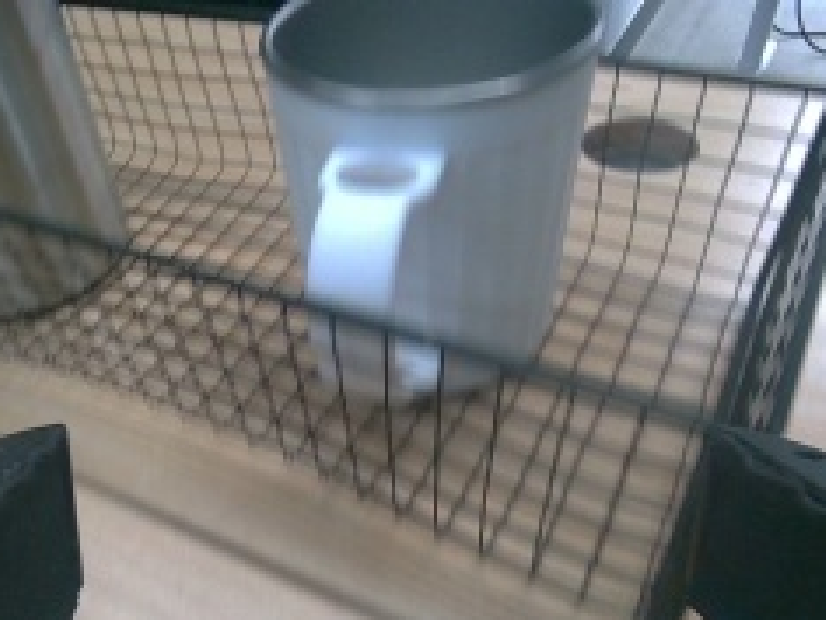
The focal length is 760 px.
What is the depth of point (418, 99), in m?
0.166
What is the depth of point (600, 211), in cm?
30.8
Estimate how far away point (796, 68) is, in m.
1.690
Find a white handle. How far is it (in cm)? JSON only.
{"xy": [376, 183], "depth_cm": 16.8}
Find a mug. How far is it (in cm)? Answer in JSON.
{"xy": [428, 92], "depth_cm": 16.6}
